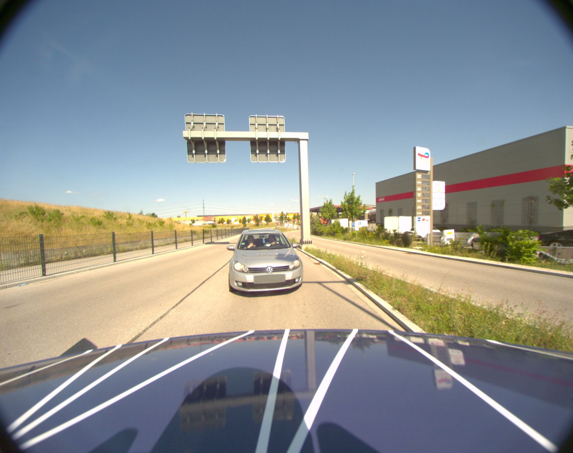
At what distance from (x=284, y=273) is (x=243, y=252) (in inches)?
84.9

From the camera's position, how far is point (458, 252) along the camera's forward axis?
31.6ft

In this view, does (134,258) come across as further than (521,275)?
Yes

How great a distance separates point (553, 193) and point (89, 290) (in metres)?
16.2

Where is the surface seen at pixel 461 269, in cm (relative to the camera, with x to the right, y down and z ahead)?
(627, 146, 725)

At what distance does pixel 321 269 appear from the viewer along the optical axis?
7.68m

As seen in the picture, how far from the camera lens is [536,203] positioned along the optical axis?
18089mm

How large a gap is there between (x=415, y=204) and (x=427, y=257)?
4117mm

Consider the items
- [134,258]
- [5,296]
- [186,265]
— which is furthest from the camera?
[134,258]

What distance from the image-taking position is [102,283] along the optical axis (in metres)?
6.21

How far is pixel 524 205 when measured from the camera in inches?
744

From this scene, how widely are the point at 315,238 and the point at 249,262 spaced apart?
20629 millimetres

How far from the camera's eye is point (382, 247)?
13.7 meters

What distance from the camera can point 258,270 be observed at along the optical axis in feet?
14.1

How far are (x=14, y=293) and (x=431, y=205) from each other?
18.2 metres

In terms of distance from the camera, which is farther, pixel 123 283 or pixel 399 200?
pixel 399 200

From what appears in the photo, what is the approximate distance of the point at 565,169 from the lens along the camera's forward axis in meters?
7.47

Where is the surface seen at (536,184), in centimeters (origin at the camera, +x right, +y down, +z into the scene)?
(2232, -400, 1805)

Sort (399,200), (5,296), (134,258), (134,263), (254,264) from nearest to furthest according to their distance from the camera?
(254,264) → (5,296) → (134,263) → (134,258) → (399,200)

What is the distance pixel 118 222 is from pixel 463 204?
138 feet

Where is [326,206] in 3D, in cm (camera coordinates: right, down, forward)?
(563, -325, 2899)

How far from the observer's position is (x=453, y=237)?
1264 centimetres
